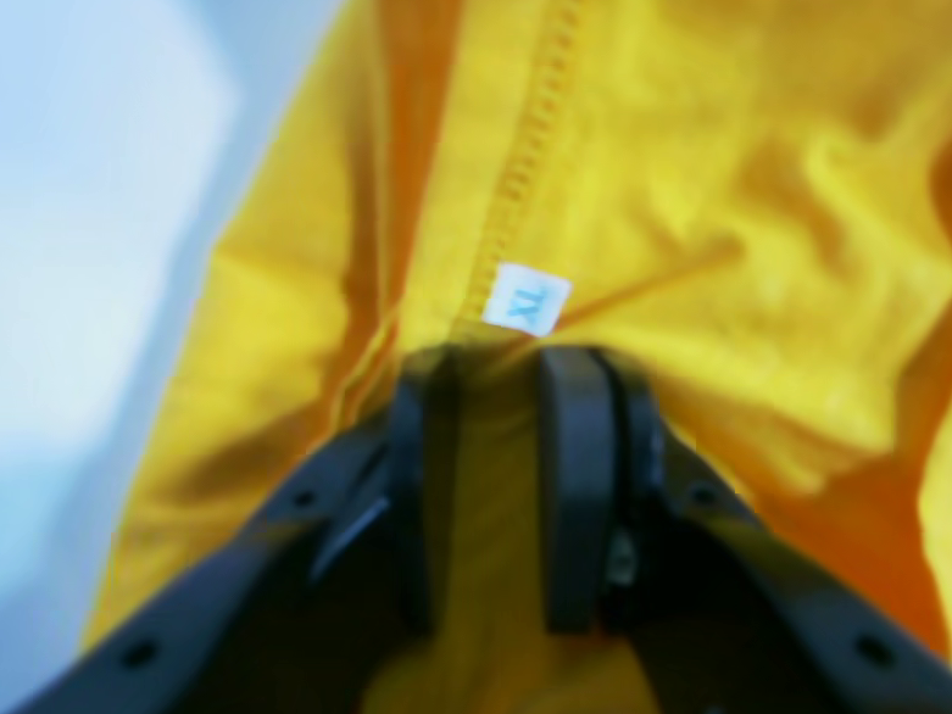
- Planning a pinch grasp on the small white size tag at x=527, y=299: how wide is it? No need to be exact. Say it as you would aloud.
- Twelve millimetres
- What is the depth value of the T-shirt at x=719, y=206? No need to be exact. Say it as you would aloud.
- One hundred nineteen millimetres
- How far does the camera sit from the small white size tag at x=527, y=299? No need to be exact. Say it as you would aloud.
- One hundred ten millimetres
